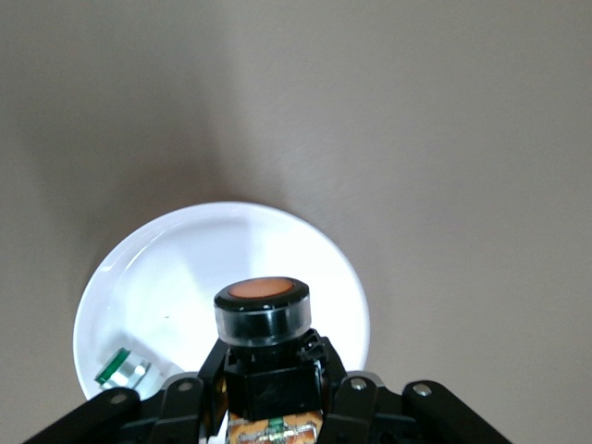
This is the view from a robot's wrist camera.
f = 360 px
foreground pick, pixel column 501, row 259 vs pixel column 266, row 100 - Pixel column 266, row 100.
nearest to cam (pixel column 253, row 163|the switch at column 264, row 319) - The switch at column 264, row 319.
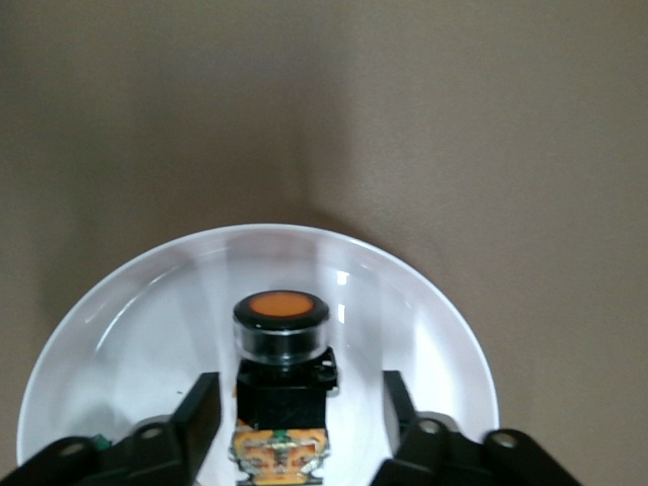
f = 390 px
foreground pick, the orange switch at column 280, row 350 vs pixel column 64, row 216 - The orange switch at column 280, row 350.
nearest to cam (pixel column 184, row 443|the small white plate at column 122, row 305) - Pixel column 184, row 443.
